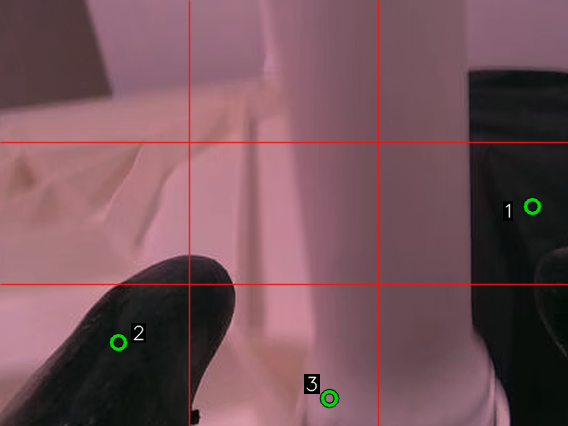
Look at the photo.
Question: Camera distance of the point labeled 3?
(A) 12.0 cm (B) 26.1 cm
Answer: A

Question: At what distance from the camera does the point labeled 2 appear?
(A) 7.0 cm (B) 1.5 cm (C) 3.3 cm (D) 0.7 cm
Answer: A

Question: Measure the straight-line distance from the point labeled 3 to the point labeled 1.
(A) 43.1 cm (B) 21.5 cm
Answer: B

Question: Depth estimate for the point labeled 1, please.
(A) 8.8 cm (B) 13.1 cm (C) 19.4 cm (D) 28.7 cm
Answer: D

